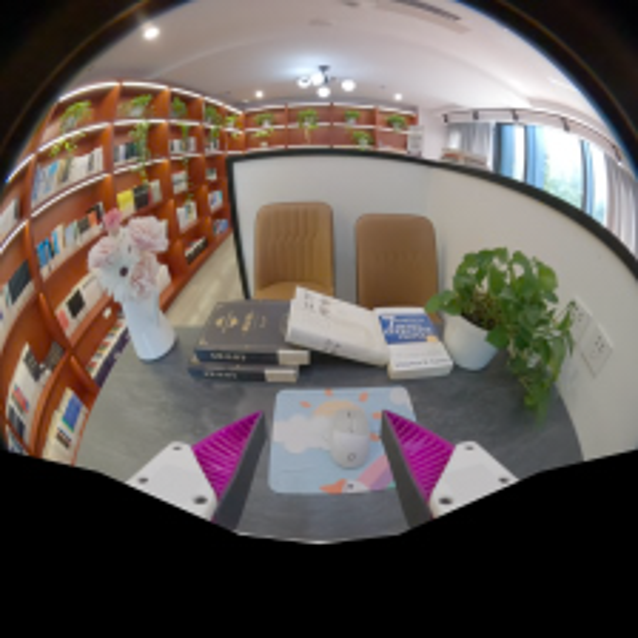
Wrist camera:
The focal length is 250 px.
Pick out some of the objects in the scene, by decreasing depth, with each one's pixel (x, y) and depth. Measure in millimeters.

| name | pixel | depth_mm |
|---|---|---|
| green potted plant | [363, 140] | 3472 |
| green potted plant | [309, 121] | 3268 |
| green potted plant | [266, 121] | 3260 |
| green potted plant | [397, 121] | 3125 |
| brown leather chair | [291, 240] | 1260 |
| brown leather chair | [394, 252] | 1034 |
| dark gray book | [252, 328] | 508 |
| white vase | [152, 334] | 497 |
| white vase | [468, 346] | 448 |
| white computer mouse | [348, 428] | 359 |
| pink flower | [149, 232] | 346 |
| light blue mouse pad | [300, 462] | 345 |

